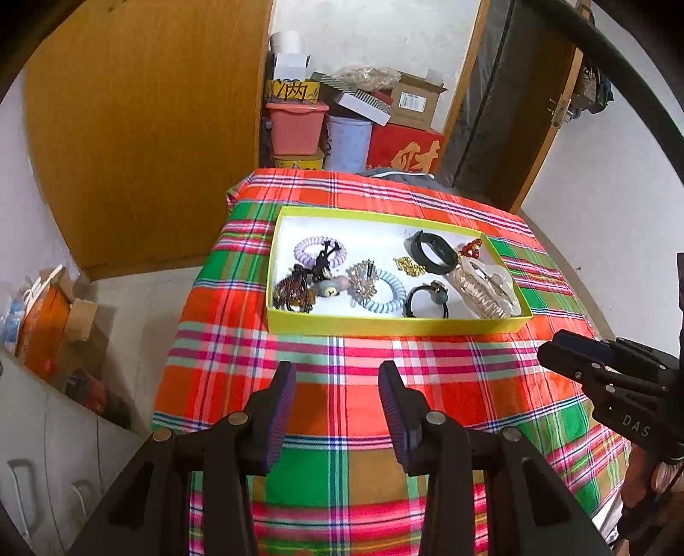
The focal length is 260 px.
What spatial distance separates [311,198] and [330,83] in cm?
73.7

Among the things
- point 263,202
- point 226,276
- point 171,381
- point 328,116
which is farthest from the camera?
point 328,116

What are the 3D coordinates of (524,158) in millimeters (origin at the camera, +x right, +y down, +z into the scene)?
(1351, -1025, 1352)

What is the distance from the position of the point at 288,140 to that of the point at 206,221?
1.346 ft

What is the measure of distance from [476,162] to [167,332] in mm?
2172

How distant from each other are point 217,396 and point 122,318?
0.854 metres

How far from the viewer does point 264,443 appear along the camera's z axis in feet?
0.227

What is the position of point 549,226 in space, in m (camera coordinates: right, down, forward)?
(1.557, -0.539, 1.433)

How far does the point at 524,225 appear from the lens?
46.2 centimetres

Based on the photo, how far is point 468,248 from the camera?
0.314 metres

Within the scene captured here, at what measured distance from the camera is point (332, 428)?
0.575 ft

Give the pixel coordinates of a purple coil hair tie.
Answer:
(319, 250)

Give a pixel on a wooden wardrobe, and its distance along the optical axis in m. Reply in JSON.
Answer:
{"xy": [150, 128], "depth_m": 0.438}

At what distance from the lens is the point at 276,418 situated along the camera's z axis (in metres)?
0.082

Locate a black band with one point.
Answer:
(432, 257)

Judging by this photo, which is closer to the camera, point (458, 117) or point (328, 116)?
point (328, 116)

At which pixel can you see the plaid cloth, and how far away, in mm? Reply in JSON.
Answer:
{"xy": [342, 428], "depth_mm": 176}

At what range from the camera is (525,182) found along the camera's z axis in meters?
0.943

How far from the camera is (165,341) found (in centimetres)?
69.2

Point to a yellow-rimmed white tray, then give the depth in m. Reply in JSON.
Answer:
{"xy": [385, 327], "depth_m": 0.218}

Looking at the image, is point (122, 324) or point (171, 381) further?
point (122, 324)

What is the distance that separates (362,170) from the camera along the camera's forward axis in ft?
3.466

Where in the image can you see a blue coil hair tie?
[387, 291]
